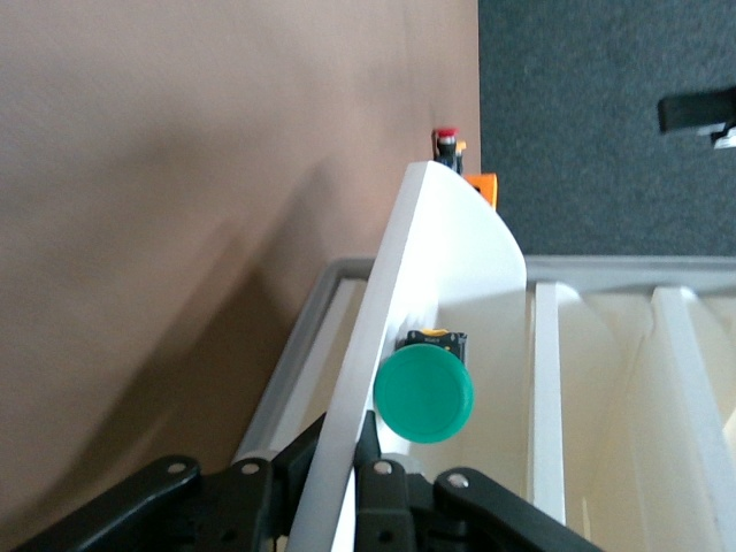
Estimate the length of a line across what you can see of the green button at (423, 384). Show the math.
Real span ≈ 3.6 cm
Edges: (423, 344), (423, 442)
Apparent span = 442 - 344 = 98 px
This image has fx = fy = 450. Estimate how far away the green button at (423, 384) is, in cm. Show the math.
Depth = focal length × real span / apparent span = 450 × 3.6 / 98 = 16.5 cm
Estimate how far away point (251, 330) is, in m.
0.24
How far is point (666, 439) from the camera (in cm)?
23.1
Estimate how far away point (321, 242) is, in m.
0.32
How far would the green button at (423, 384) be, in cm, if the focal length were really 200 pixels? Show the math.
Depth = focal length × real span / apparent span = 200 × 3.6 / 98 = 7.3 cm
